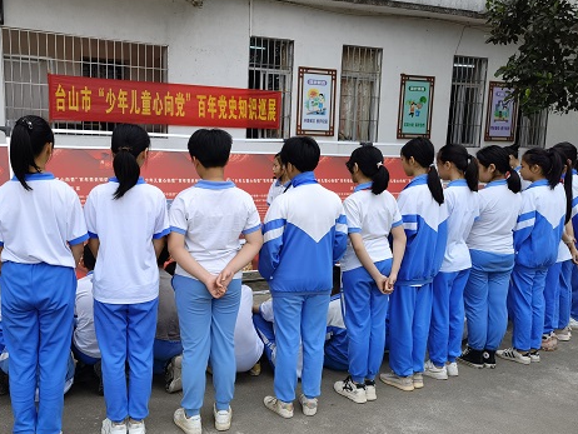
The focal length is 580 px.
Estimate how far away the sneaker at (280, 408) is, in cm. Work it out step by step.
Edges: (263, 402), (294, 412)
Real size parallel to the image plane ~ 17.9 cm
Apparent size = sqrt((294 - 263)**2 + (412 - 402)**2) = 33 px
Depth = focal length * real size / apparent size = 580 * 17.9 / 33 = 314.6 cm
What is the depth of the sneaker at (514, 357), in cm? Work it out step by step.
Edges: (496, 351), (531, 359)
Real size parallel to the image plane ~ 25.6 cm
Apparent size = sqrt((531 - 496)**2 + (359 - 351)**2) = 36 px
Depth = focal length * real size / apparent size = 580 * 25.6 / 36 = 412.4 cm
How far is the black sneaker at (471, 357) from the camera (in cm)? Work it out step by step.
Edges: (459, 357), (483, 364)
Real size parallel to the image plane ~ 17.5 cm
Apparent size = sqrt((483 - 459)**2 + (364 - 357)**2) = 25 px
Depth = focal length * real size / apparent size = 580 * 17.5 / 25 = 406.0 cm
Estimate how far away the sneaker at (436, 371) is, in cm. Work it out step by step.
Edges: (424, 367), (448, 375)
Real size parallel to the image plane ~ 16.6 cm
Apparent size = sqrt((448 - 424)**2 + (375 - 367)**2) = 25 px
Depth = focal length * real size / apparent size = 580 * 16.6 / 25 = 385.1 cm
